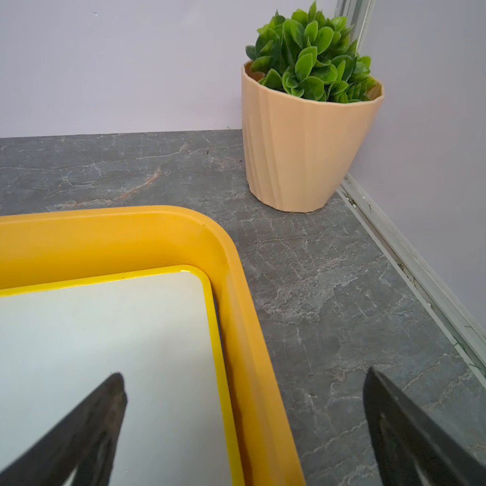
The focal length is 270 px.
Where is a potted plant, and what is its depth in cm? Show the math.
Pixel: (286, 108)
Endpoints: (242, 107), (379, 107)
Span in pixels = 379 - 242 = 137 px
Actual span: about 12.3 cm
Distance = focal length * actual span / span in pixels = 270 * 12.3 / 137 = 24.2 cm
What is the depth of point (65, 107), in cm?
36.9
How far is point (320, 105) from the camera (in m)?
0.22
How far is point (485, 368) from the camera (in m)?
0.21
